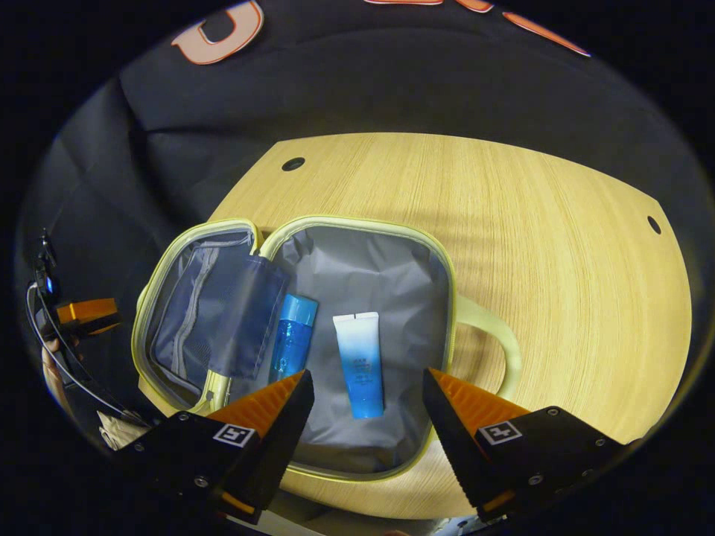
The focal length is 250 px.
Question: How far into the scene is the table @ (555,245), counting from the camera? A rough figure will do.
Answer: 26 centimeters

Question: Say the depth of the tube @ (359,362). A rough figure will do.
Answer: 22 centimeters

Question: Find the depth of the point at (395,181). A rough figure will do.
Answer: 38 centimeters

